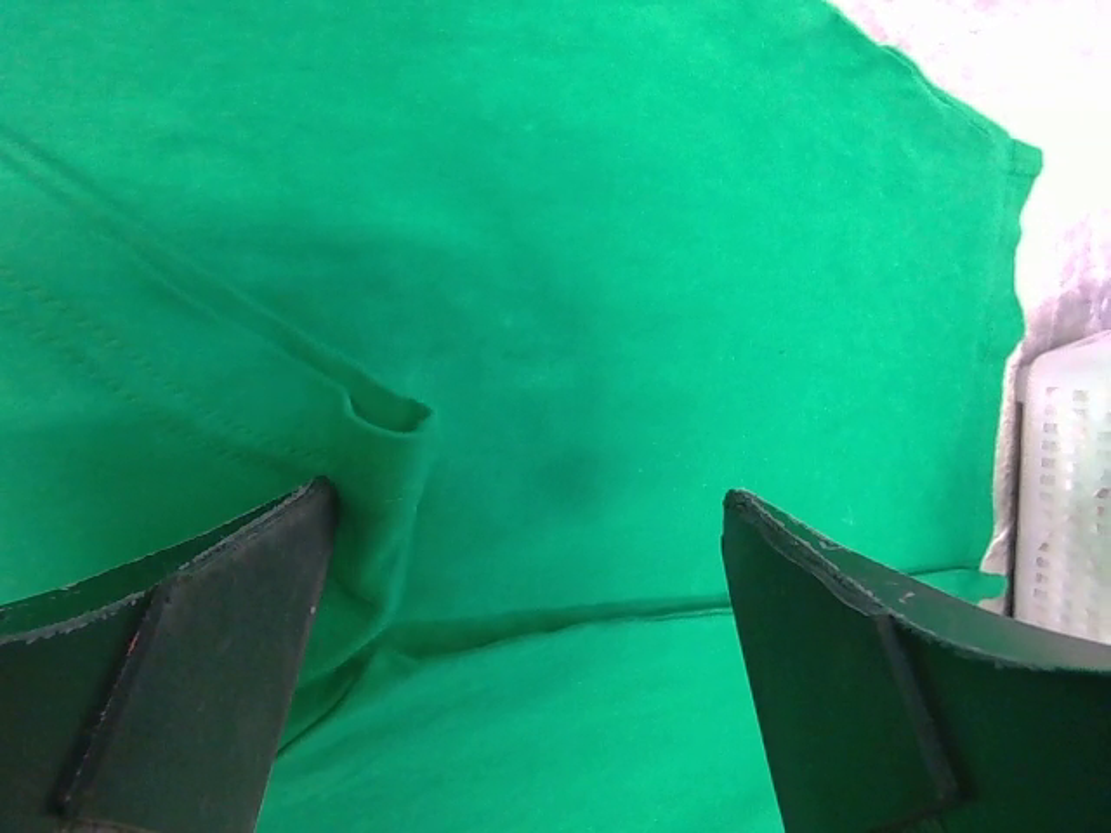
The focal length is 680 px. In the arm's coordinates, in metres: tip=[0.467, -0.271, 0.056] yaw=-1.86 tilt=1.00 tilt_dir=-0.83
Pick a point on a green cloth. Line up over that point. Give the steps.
Green cloth: at (677, 252)
Going straight down, the gripper lands at: (448, 480)
Offset right in the picture ~ 0.080 m
Offset up in the picture ~ 0.067 m
Picture right, in the arm's axes = (cos(yaw), sin(yaw)) = (cos(-1.86), sin(-1.86)) = (-0.285, -0.958)
Picture up, in the arm's axes = (-sin(yaw), cos(yaw)) = (0.958, -0.285)
Move = offset right * picture right + offset up * picture up = 0.080 * (-0.285, -0.958) + 0.067 * (0.958, -0.285) = (0.041, -0.096) m
Goal = tip + move = (0.467, -0.271) + (0.041, -0.096) = (0.508, -0.367) m
Length of the move = sqrt(0.041**2 + (-0.096)**2) = 0.104 m
Lined up already (within 0.02 m)? 0.104 >= 0.02, so no
